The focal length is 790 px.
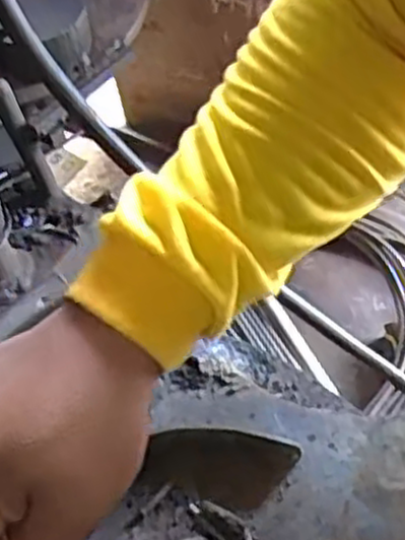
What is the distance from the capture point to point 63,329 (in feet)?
1.043

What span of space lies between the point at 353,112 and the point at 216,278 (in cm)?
9.5

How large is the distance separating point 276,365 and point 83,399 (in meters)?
0.189

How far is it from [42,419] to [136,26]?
338 millimetres

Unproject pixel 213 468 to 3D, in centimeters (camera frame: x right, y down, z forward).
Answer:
(0.6, 10.4, 42.4)

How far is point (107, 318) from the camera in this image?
0.316m

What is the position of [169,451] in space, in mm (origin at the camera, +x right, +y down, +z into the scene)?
(-18, 96, 428)

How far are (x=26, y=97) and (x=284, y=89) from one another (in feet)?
0.809

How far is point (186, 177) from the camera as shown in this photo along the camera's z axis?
13.38 inches

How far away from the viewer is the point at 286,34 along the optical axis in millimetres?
336

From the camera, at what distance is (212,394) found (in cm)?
44.2

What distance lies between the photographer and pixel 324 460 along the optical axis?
417 mm

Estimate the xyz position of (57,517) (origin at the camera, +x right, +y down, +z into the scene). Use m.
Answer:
(-0.055, 0.094, 0.307)

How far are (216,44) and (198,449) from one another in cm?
100.0

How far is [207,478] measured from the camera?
42.1 cm

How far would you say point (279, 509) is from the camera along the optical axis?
16.07 inches

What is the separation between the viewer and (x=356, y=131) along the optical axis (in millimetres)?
344
